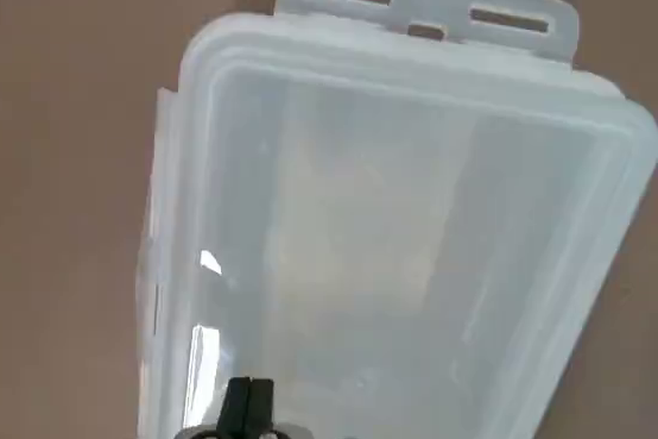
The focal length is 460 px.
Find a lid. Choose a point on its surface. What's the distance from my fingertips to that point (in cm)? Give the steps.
Where the fingertips would meet: at (254, 397), depth ~ 15.6 cm
Lid: at (361, 223), depth ~ 25.2 cm
Ahead = object depth - fingertip depth = 25.2 - 15.6 = 9.6 cm
Right of the fingertips ~ 5.3 cm
Down from the fingertips ~ -6.2 cm
Straight-line distance = sqrt(ahead**2 + right**2 + down**2) = sqrt(9.6**2 + 5.3**2 + (-6.2)**2) = 12.6 cm
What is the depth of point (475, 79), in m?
0.14
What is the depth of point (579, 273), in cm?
18.7
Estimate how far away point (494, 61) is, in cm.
14.5
